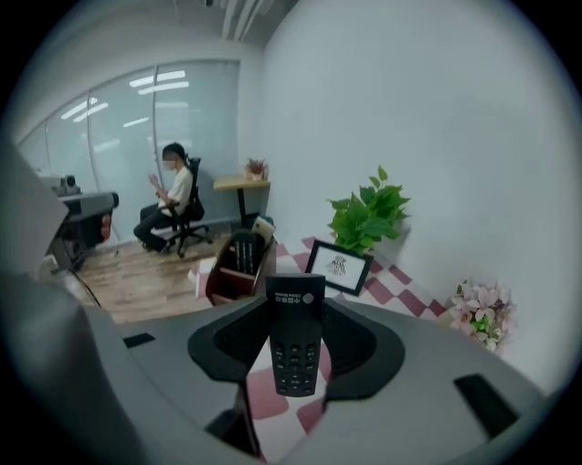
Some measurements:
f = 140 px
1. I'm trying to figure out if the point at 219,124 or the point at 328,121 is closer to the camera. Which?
point at 328,121
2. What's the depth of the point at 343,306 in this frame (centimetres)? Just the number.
7
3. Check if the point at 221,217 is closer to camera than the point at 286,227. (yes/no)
no
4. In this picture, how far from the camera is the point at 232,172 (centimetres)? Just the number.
175
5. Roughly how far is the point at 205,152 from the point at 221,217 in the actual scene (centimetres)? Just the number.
96
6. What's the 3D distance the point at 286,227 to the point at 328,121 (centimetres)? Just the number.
91
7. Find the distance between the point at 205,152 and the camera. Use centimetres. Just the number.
147
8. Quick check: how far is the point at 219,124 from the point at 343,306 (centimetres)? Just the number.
212
